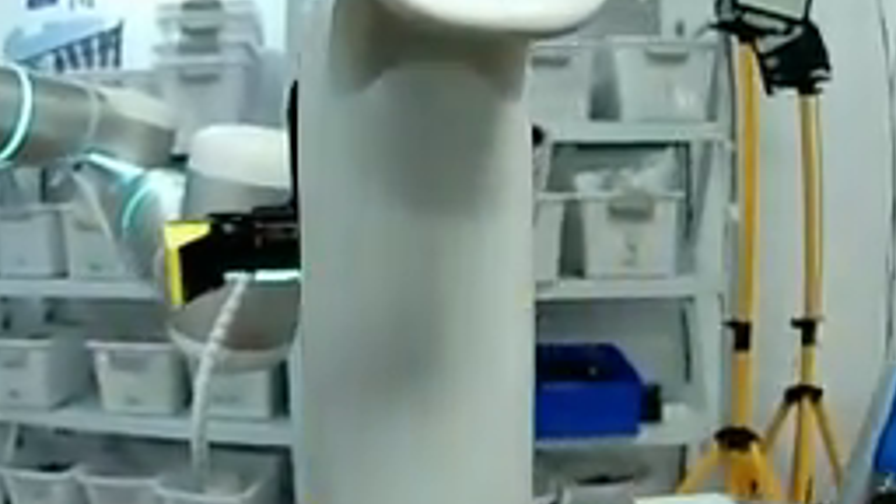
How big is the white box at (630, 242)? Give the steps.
Actual size ≈ 23.9 cm
Edge pixels: (630, 190), (630, 278)
Size in the image = 278 − 190 = 88 px
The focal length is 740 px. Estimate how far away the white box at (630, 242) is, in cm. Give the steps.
Depth = focal length × actual size / size in the image = 740 × 23.9 / 88 = 201.0 cm
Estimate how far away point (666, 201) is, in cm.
187.0
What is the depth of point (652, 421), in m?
2.01
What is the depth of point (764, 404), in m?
2.38
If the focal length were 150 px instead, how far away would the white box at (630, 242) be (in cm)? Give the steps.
Depth = focal length × actual size / size in the image = 150 × 23.9 / 88 = 40.7 cm
